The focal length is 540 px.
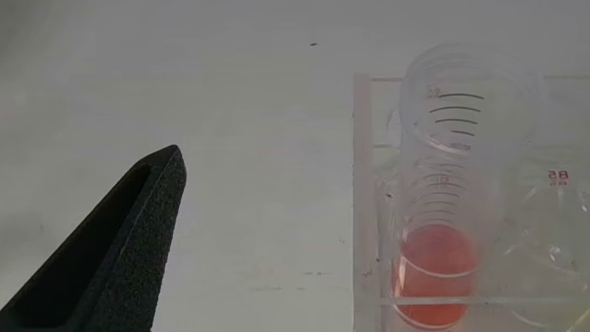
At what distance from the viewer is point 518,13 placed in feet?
0.997

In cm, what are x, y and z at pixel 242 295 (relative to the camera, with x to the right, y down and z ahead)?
(-2.1, 5.4, 22.5)

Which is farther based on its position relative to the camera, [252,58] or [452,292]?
[252,58]

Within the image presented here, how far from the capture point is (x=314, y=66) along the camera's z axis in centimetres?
29.7

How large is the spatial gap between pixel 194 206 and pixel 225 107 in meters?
0.060

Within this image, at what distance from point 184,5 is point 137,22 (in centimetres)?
2.9

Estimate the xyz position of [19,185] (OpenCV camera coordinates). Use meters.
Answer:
(-0.130, 0.010, 0.272)

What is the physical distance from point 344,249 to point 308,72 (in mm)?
108

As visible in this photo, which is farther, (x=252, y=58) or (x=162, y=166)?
(x=252, y=58)

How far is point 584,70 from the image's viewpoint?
0.898 feet

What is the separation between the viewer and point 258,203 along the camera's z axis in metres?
0.250

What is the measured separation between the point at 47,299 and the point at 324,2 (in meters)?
0.278

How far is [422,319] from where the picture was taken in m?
0.200

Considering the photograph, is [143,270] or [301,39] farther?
[301,39]

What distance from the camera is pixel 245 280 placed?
228mm

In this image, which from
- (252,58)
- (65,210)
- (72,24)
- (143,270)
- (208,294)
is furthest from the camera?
(72,24)

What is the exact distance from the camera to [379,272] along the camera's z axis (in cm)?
21.7

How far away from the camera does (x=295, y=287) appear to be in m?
0.224

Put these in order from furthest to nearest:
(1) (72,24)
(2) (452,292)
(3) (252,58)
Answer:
(1) (72,24)
(3) (252,58)
(2) (452,292)

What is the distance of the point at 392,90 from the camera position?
28.0 centimetres

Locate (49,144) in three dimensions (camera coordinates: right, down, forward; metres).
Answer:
(-0.122, -0.011, 0.285)

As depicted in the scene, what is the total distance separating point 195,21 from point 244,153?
0.106m

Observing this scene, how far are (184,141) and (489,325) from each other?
168 mm
